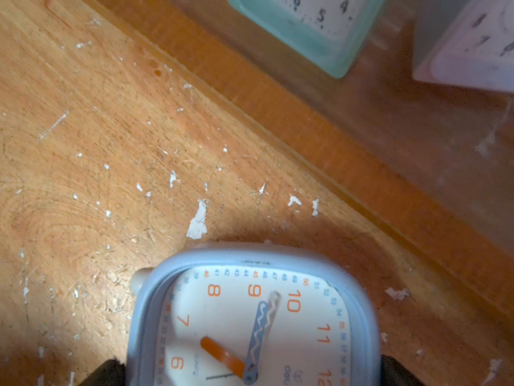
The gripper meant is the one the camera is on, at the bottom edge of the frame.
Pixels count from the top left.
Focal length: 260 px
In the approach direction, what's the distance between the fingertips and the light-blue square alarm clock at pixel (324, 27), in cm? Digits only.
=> 5.0
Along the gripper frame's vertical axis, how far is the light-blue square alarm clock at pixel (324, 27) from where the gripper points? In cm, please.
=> up by 10.6
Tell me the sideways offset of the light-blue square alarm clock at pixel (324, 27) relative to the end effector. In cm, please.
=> right by 2.6
